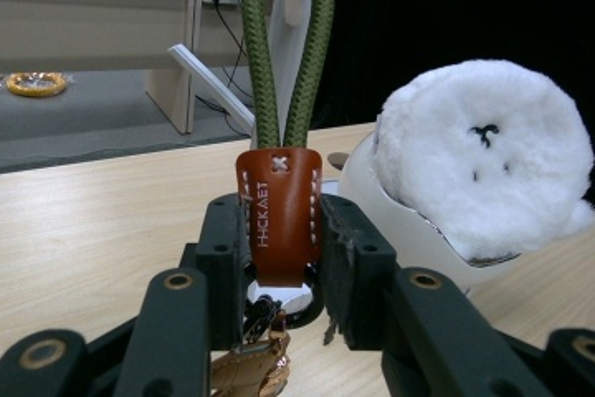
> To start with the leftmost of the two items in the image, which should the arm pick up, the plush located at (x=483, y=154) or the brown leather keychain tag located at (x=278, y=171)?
The brown leather keychain tag.
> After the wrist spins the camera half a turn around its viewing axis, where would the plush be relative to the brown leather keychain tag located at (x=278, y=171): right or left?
Left.
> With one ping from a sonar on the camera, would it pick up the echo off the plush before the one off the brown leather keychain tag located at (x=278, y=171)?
No.
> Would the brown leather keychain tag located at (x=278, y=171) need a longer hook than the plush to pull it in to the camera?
No.
